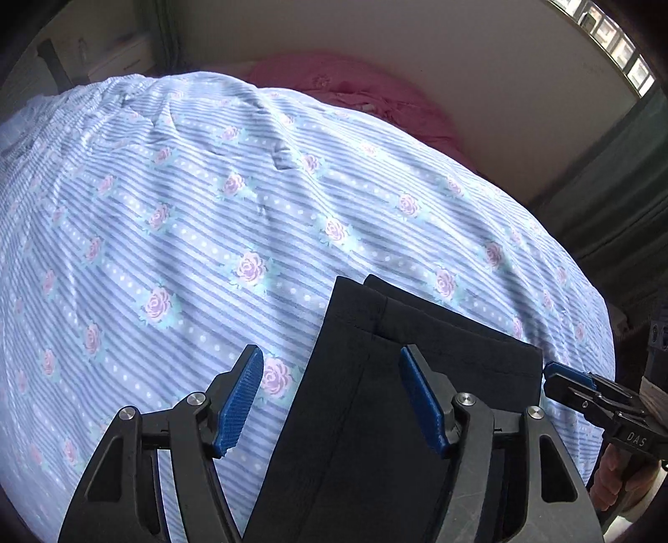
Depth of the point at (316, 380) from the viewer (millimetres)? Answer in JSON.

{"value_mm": 129}

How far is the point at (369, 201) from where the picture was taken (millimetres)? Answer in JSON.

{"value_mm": 187}

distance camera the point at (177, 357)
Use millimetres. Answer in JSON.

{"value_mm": 119}

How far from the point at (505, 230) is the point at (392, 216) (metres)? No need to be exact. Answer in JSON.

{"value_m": 0.13}

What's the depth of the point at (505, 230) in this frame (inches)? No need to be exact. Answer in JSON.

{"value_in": 8}

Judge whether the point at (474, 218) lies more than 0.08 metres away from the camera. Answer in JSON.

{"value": true}

